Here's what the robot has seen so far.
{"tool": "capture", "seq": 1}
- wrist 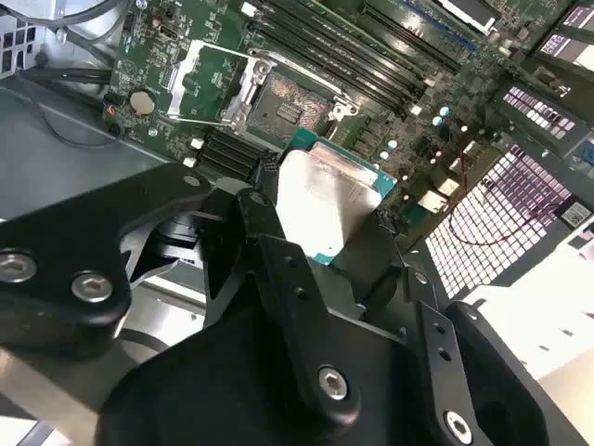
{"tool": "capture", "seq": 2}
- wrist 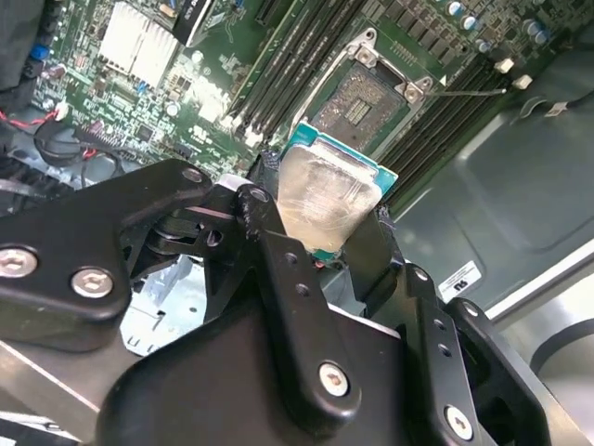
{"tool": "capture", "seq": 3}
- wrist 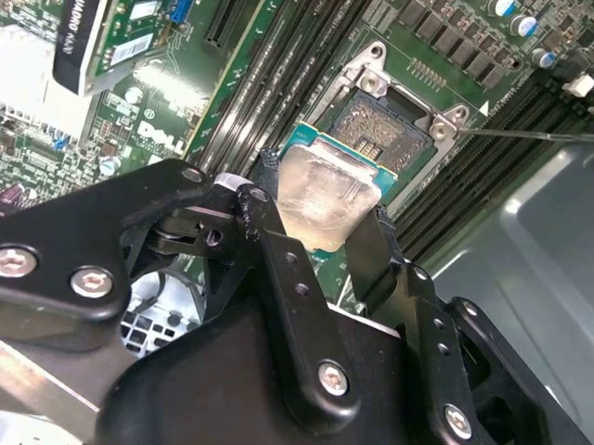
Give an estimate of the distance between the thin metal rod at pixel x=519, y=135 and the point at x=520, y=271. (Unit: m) 0.072 m.
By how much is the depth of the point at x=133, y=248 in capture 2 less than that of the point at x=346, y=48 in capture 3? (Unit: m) 0.087 m.
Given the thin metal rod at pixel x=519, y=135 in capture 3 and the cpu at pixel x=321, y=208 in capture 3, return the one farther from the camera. The thin metal rod.
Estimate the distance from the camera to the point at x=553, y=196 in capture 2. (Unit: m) 0.214 m.
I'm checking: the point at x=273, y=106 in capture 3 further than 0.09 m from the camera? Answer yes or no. Yes.
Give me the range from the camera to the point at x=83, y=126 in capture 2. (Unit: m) 0.296 m.
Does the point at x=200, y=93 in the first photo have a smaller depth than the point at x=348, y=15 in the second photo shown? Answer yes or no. No.
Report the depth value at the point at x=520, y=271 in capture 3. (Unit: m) 0.194 m.
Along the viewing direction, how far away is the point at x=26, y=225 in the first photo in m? 0.066 m.
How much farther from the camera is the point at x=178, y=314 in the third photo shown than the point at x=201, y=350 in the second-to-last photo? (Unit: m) 0.241 m.
